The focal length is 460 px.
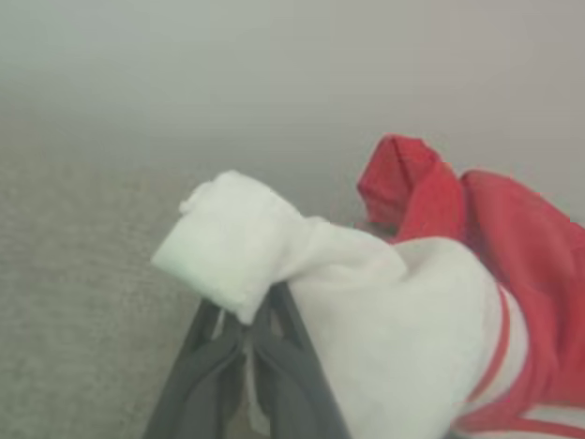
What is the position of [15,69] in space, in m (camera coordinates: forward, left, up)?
(0.361, 0.222, 0.121)

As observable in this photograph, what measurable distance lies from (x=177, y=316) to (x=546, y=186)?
1.143 ft

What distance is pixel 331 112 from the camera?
0.37 meters

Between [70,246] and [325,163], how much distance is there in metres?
0.25

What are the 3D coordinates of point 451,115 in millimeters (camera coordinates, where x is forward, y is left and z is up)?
(363, -121, 80)

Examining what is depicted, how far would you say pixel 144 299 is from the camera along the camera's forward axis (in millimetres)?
179

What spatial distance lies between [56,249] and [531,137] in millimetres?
349

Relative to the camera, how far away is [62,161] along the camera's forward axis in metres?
0.22

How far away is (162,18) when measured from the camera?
1.075 ft

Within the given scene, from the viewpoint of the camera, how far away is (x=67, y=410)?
13.7cm

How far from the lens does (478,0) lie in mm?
309

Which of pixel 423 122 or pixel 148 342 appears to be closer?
pixel 148 342

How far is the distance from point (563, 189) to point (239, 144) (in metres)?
0.28

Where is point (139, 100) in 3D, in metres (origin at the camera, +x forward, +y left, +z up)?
(0.370, 0.124, 0.096)

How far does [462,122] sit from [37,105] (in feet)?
1.13

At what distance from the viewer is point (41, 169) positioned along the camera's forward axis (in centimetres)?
21.6

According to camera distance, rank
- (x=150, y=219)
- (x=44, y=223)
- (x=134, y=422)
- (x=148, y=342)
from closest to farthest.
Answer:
(x=134, y=422)
(x=148, y=342)
(x=44, y=223)
(x=150, y=219)

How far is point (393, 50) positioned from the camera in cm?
33.3

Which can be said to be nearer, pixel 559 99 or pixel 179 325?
pixel 179 325

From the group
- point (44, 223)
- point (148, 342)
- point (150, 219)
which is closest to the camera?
point (148, 342)

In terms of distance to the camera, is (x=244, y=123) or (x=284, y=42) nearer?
(x=284, y=42)

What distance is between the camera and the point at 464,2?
310mm

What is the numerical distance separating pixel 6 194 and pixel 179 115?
0.657ft
